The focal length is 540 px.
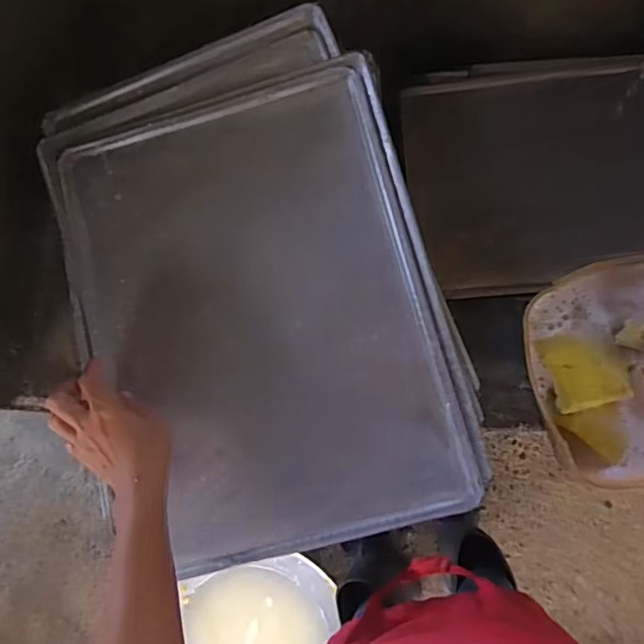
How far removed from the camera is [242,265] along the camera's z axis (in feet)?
1.846

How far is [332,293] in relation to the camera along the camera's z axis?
1.773 feet

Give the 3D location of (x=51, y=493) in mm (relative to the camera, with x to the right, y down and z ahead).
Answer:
(-678, 432, 1347)

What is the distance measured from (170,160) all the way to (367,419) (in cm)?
33.8

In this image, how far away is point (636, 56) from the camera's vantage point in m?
0.745

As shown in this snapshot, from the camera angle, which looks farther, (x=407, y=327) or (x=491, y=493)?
(x=491, y=493)

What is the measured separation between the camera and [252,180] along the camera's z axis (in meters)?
0.572

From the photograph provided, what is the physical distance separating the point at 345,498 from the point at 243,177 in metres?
0.338

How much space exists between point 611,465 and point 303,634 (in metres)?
0.885

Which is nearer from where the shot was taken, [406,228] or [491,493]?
[406,228]

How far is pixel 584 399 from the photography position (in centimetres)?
50.0

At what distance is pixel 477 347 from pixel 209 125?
1.210 feet

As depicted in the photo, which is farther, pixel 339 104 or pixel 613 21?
pixel 613 21

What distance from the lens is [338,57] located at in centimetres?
57.9

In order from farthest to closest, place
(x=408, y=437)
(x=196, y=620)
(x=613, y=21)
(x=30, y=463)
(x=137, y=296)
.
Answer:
(x=30, y=463)
(x=196, y=620)
(x=613, y=21)
(x=137, y=296)
(x=408, y=437)

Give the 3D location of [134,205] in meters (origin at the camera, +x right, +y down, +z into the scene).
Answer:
(-0.196, -0.120, 0.578)

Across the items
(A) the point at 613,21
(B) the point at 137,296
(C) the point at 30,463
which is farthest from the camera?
(C) the point at 30,463

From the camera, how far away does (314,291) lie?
1.789ft

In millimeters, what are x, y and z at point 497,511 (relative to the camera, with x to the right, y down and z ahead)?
(386, 419, 1178)

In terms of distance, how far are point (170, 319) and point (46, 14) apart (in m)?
0.365

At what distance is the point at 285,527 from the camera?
503 millimetres

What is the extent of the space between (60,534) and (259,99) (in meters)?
1.232

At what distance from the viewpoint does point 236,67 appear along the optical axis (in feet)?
1.953
